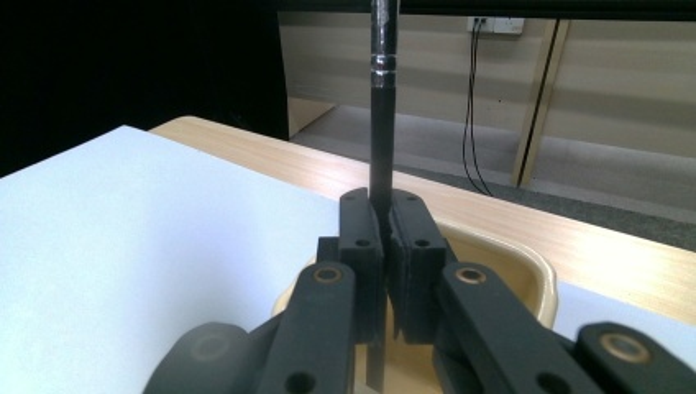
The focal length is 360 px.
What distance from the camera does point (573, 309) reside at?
0.766ft

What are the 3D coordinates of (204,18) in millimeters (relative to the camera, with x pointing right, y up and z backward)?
(-413, 513, -1026)

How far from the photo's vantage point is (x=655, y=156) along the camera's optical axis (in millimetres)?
1228

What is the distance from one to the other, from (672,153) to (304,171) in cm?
125.1

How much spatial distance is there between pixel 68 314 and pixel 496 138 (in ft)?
4.52

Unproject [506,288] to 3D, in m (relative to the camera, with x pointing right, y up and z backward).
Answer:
(0.030, -0.017, -0.067)

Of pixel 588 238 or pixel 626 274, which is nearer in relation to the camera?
pixel 626 274

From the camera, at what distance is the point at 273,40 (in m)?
1.23

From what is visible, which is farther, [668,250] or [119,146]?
[119,146]

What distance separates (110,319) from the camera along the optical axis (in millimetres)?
256

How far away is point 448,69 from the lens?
4.258ft

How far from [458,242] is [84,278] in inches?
11.94

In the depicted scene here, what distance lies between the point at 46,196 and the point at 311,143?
152.0cm

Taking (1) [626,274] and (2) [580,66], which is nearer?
(1) [626,274]

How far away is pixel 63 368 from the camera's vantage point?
0.747 feet

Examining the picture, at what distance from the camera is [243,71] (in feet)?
3.91

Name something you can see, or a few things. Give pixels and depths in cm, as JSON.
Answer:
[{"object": "handle", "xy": [381, 115], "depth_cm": 9.4}, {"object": "cup", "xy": [526, 263], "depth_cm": 13.3}]

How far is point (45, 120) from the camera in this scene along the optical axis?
0.81 metres
